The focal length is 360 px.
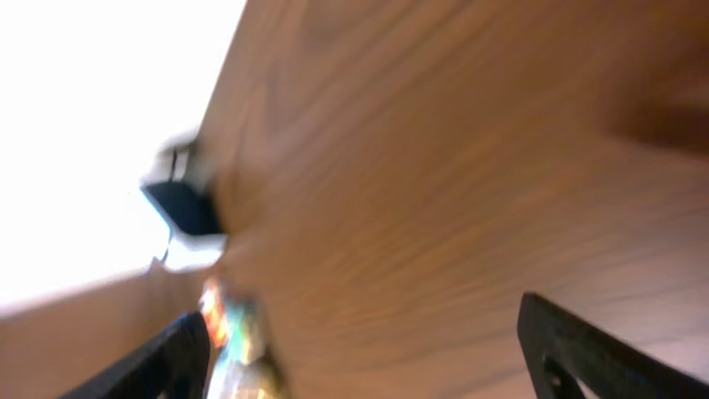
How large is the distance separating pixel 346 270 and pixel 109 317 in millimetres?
1058

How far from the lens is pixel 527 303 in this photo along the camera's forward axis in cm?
8.6

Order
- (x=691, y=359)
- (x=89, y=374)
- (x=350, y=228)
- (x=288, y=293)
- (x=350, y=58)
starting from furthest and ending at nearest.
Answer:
1. (x=89, y=374)
2. (x=288, y=293)
3. (x=350, y=228)
4. (x=350, y=58)
5. (x=691, y=359)

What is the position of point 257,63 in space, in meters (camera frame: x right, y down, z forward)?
(-0.079, -0.113, 0.303)

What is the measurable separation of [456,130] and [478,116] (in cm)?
1.2

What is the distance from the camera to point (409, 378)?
239 millimetres

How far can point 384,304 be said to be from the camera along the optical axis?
9.50 inches

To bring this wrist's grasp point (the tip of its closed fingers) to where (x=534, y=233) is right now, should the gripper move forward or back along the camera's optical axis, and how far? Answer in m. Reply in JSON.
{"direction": "forward", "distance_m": 0.055}

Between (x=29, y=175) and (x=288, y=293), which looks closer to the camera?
(x=288, y=293)

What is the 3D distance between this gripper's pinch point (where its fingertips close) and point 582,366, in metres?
0.052

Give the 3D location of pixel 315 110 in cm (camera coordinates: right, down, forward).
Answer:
(-2.5, -6.2, 25.3)

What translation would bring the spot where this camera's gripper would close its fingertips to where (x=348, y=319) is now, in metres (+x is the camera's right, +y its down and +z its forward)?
(-0.002, 0.061, 0.189)

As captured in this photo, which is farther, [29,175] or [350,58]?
[29,175]

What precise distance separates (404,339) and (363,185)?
0.341 ft

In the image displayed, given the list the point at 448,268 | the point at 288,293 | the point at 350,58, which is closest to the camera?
the point at 448,268

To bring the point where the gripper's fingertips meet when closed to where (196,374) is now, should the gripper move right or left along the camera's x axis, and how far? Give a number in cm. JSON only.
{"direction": "left", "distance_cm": 3.5}

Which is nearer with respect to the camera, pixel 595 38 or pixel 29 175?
pixel 595 38

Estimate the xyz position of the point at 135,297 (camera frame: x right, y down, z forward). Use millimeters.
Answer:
(-642, 297, 1062)

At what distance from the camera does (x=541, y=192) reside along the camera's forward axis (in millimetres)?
144

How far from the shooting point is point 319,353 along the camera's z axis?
0.337 metres

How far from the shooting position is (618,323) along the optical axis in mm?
133

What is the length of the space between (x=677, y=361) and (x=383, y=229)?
0.466 feet

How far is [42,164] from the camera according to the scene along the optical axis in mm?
410

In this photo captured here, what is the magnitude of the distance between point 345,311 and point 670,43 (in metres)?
0.245

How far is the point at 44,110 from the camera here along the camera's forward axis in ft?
1.079

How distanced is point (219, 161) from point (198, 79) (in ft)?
0.317

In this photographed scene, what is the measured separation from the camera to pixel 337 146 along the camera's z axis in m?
0.242
